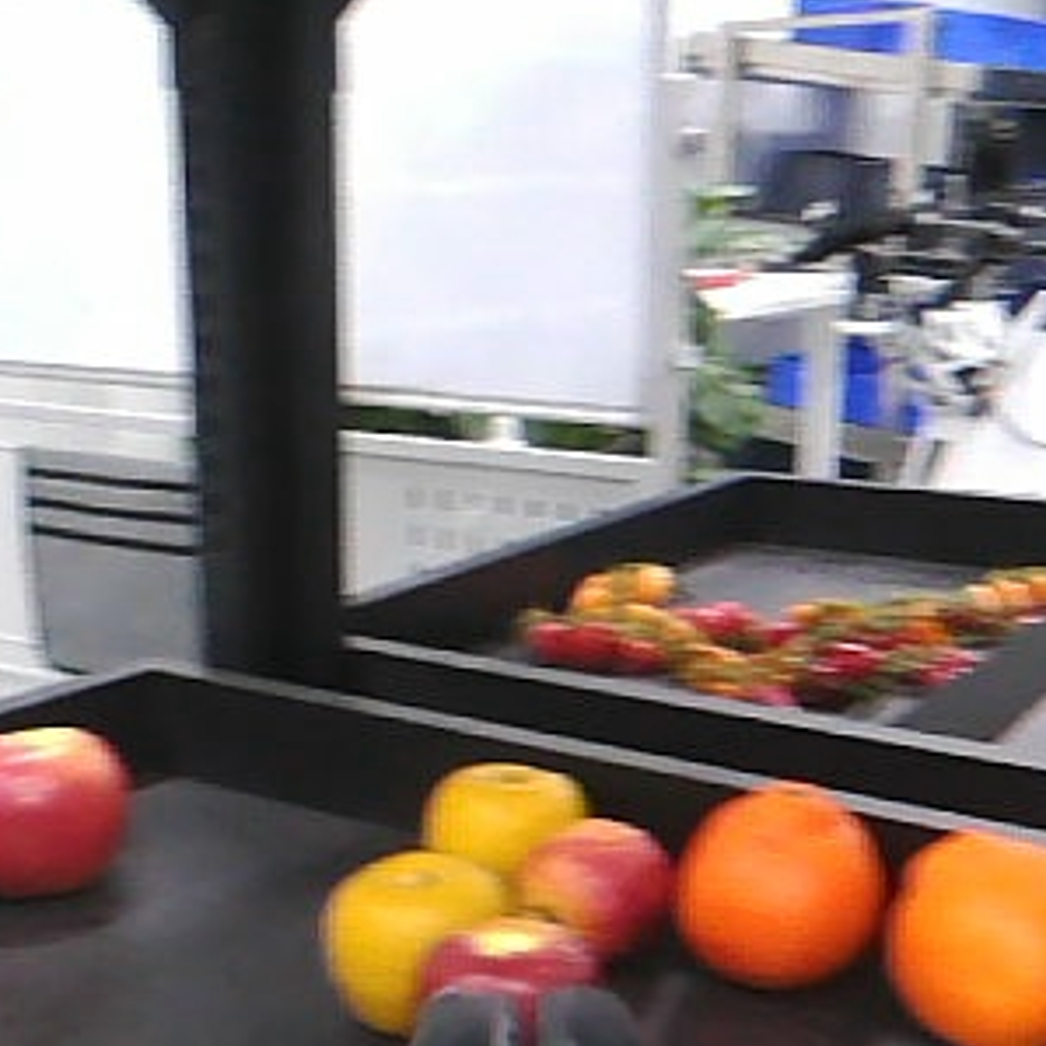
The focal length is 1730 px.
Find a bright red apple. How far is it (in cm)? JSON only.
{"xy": [603, 879], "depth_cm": 81.7}
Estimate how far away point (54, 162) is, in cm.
207.8
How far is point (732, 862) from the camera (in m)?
0.79
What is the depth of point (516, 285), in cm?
170.7
